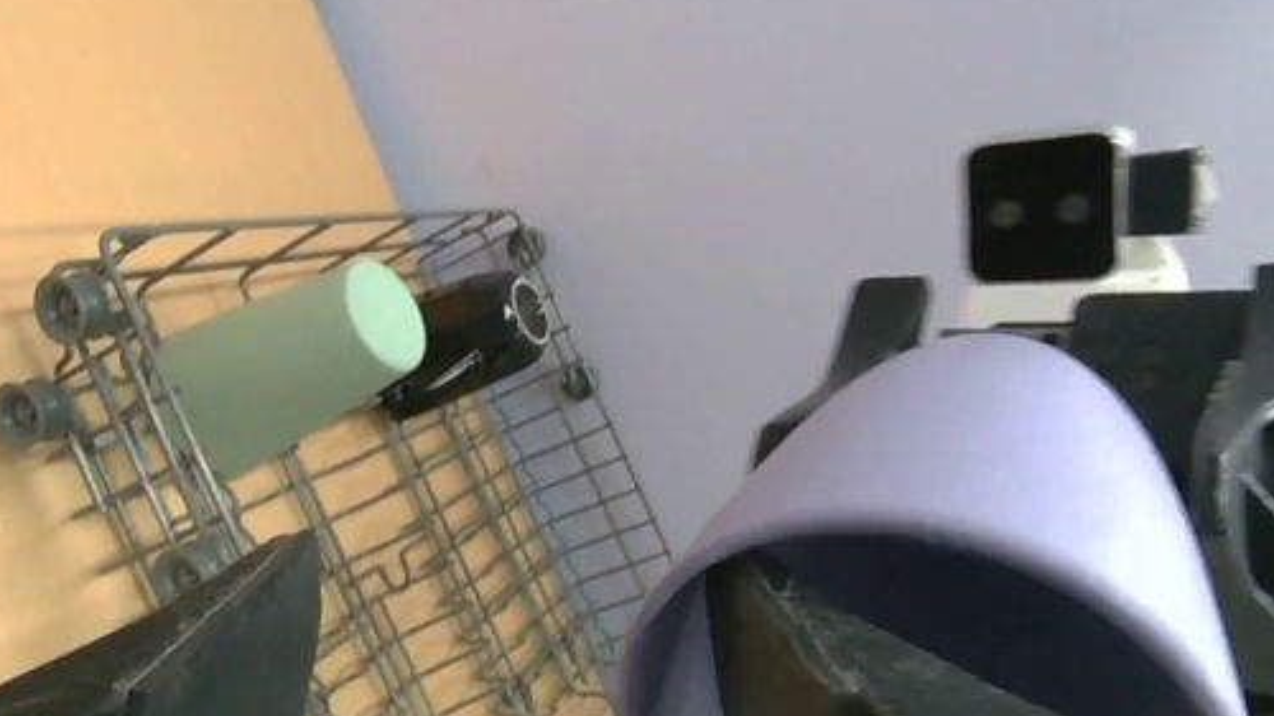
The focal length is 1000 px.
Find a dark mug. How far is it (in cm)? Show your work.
Pixel: (487, 327)
Endpoints: (433, 289), (477, 389)
Span in the image = √((477 − 433)² + (389 − 289)²) = 109 px
Real span ≈ 7.5 cm
Distance from the camera = focal length × real span ÷ span in the image = 1000 × 7.5 ÷ 109 = 68.8 cm
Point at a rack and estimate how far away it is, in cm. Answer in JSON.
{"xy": [487, 538], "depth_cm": 77.0}
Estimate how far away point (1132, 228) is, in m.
0.277
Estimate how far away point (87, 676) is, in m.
0.092
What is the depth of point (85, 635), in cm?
45.0
